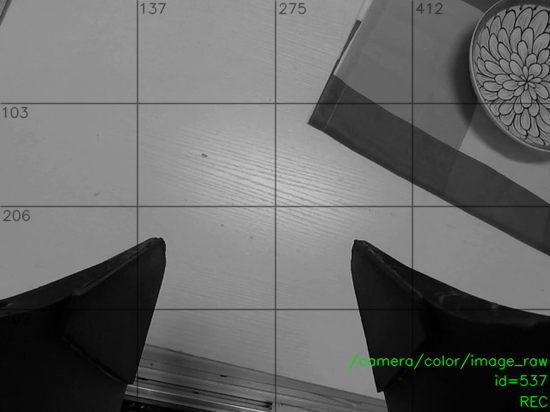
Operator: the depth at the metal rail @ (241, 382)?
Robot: Approx. 34.9 cm.
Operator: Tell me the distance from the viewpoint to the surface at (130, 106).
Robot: Approx. 37.0 cm.
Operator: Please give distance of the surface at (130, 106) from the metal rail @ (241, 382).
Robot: Approx. 32.0 cm.
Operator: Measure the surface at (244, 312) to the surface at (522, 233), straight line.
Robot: Approx. 35.0 cm.
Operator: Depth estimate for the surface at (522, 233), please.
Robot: Approx. 40.9 cm.
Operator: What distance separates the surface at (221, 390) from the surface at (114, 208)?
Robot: Approx. 21.9 cm.
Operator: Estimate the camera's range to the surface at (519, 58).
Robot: Approx. 43.7 cm.
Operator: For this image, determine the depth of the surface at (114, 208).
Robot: Approx. 35.3 cm.
